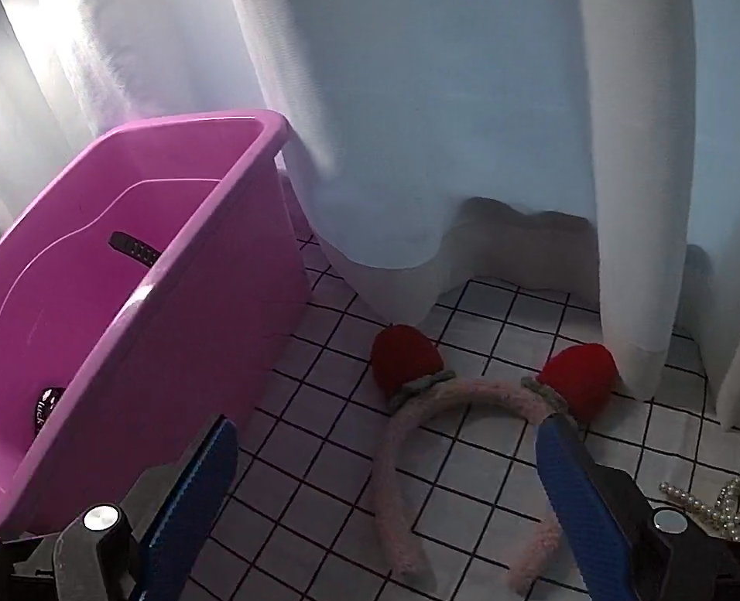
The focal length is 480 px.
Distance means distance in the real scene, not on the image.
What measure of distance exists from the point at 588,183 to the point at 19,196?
0.689 meters

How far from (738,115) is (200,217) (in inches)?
13.26

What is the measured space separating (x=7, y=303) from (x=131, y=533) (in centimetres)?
41.5

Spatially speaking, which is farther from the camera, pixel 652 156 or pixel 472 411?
pixel 472 411

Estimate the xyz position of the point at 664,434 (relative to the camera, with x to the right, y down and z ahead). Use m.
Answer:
(0.225, 0.102, 0.305)

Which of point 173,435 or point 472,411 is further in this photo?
point 472,411

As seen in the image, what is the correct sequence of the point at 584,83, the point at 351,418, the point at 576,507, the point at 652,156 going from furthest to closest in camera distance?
the point at 351,418
the point at 584,83
the point at 652,156
the point at 576,507

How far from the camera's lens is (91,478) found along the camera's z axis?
229mm

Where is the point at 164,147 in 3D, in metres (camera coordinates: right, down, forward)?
(-0.199, -0.148, 0.414)

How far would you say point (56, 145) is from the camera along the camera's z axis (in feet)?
1.824

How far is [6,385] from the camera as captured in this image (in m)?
0.353

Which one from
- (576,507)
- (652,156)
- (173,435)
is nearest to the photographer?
(576,507)

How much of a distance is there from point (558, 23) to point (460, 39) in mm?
69

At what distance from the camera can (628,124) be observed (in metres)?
0.188

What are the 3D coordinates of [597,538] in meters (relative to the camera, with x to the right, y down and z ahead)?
(0.042, 0.044, 0.073)

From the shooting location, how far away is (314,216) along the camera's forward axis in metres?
0.393

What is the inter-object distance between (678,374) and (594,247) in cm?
13.0

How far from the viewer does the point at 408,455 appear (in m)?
0.347

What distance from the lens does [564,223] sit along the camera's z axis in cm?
36.0

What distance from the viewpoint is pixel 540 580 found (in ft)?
0.869

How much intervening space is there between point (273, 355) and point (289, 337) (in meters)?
0.032

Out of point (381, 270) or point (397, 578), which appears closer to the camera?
point (397, 578)

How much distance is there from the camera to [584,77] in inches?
10.38
